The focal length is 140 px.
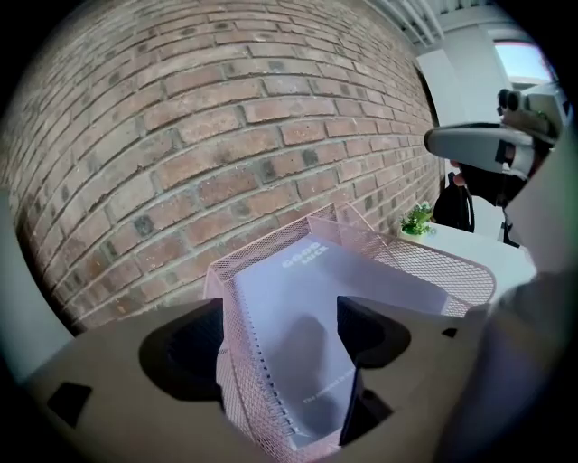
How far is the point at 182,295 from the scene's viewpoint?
0.242 meters

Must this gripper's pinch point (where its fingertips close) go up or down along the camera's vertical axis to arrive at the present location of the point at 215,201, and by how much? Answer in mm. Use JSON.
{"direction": "up", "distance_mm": 111}

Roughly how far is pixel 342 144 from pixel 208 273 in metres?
0.427

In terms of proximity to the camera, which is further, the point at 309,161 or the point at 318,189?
the point at 318,189

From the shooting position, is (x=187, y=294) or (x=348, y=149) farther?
(x=348, y=149)

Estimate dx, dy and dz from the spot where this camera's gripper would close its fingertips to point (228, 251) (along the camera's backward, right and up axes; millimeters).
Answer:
(-154, -124, 14)

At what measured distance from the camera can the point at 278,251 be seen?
0.989 ft

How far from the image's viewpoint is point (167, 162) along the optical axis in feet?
0.578

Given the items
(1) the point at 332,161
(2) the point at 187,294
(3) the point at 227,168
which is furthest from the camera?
(1) the point at 332,161

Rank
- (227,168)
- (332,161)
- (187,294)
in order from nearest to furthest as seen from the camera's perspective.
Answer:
(227,168) < (187,294) < (332,161)

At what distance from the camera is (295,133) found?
0.829ft

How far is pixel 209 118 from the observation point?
18.3cm

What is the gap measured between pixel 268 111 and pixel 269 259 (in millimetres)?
306

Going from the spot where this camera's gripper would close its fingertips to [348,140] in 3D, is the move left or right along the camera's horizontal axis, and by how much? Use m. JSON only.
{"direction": "right", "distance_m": 0.160}

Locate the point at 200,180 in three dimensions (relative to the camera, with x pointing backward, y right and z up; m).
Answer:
(-0.209, -0.152, 0.092)

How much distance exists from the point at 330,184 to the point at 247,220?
0.713ft

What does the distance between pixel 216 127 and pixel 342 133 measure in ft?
0.992

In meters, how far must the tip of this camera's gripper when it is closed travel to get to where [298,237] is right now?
0.208

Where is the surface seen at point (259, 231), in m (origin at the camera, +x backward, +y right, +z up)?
(-0.280, -0.055, 0.001)

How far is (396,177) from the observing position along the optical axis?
17.69 inches

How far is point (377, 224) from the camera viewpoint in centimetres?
45.3

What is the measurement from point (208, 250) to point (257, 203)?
13.7 centimetres

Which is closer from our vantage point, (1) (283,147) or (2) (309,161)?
(1) (283,147)

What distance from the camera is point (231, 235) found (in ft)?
0.847

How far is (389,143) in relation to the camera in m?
0.388

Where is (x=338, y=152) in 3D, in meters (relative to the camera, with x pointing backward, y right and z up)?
(-0.307, 0.133, 0.205)

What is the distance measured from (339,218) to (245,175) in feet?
0.844
